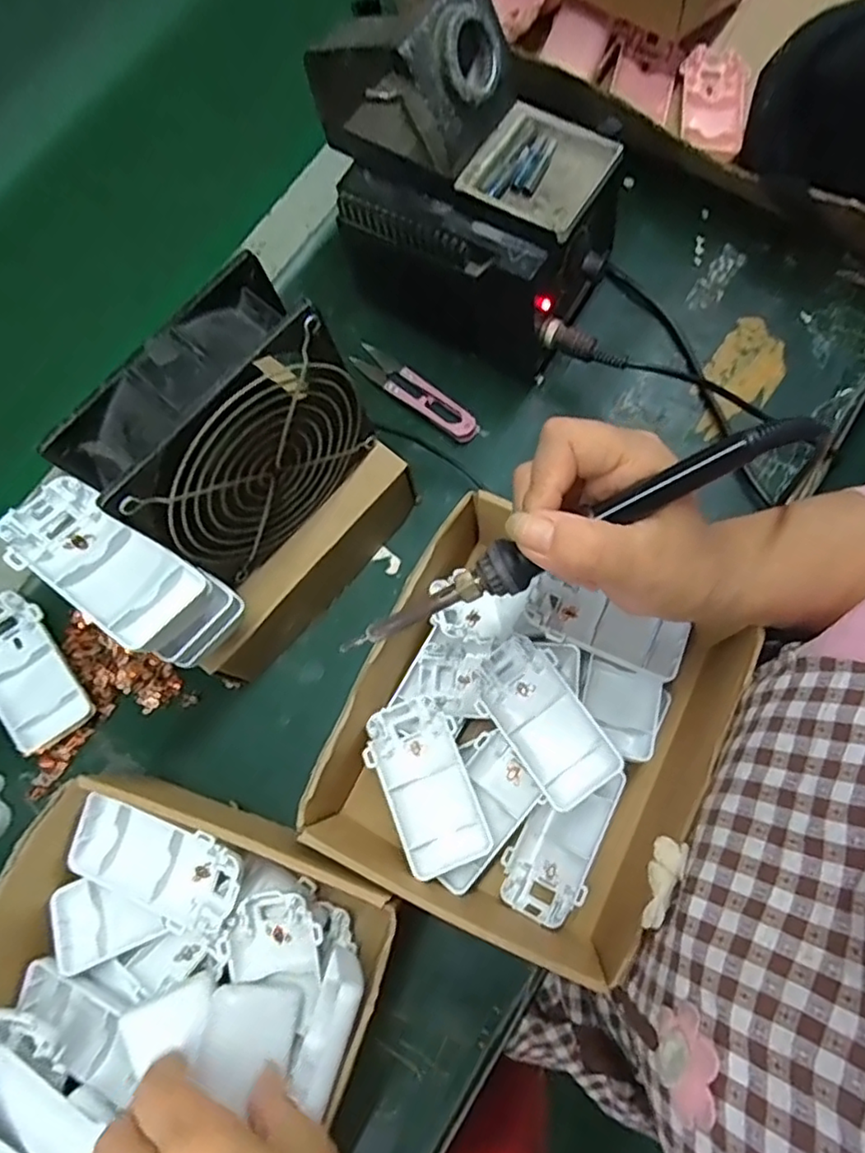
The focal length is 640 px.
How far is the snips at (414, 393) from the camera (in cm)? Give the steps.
Endpoints: (361, 347), (479, 431)
Actual size: about 10.0 cm
Size in pixels = sqrt((479 - 361)^2 + (431 - 347)^2) = 145 px
Distance = focal length * actual size / size in pixels = 640 * 10.0 / 145 = 44.1 cm
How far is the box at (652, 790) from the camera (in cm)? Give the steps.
Endpoints: (504, 498), (326, 858)
Actual size: about 22.9 cm
Size in pixels = sqrt((504 - 326)^2 + (858 - 498)^2) = 402 px
Distance = focal length * actual size / size in pixels = 640 * 22.9 / 402 = 36.5 cm
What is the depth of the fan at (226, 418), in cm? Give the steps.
Endpoints: (111, 517), (317, 311)
Actual size: about 14.1 cm
Size in pixels = sqrt((317 - 111)^2 + (517 - 311)^2) = 291 px
Distance = focal length * actual size / size in pixels = 640 * 14.1 / 291 = 31.0 cm
